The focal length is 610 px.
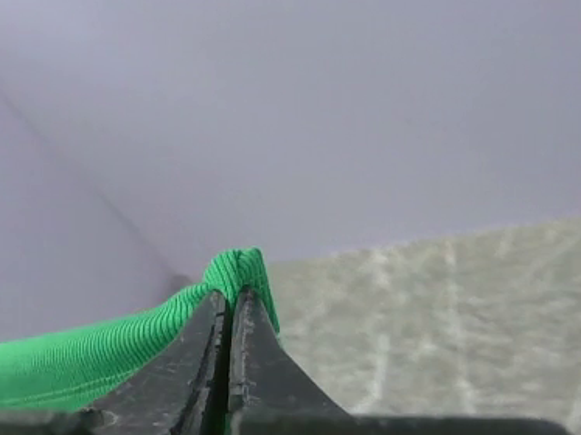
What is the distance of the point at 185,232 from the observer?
43.95 inches

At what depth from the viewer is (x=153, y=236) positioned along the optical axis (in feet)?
3.823

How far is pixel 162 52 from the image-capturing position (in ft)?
2.691

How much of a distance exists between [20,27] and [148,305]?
0.561m

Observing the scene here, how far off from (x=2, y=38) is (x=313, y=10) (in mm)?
488

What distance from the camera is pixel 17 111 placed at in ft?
3.286

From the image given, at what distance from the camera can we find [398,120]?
794 millimetres

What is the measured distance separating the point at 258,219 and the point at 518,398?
19.75 inches

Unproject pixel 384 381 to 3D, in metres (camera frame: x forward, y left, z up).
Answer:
(0.785, -0.120, -0.210)

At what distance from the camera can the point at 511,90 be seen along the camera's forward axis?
28.25 inches

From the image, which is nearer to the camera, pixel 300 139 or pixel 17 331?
pixel 300 139

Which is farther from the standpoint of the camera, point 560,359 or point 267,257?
point 267,257

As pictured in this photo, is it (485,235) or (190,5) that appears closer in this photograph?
(190,5)

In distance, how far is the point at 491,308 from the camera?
0.780 meters

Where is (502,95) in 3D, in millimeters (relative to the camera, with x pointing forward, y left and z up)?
(726, -246, 142)

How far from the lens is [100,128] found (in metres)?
0.977

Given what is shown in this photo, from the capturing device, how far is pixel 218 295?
139 mm

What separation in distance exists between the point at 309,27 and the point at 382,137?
18.0 cm

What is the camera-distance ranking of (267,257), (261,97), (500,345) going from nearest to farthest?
(500,345), (261,97), (267,257)

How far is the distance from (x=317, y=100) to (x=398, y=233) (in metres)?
0.261

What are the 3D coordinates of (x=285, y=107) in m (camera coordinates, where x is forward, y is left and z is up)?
(0.832, 0.008, 0.148)

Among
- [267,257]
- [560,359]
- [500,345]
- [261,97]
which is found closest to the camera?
[560,359]
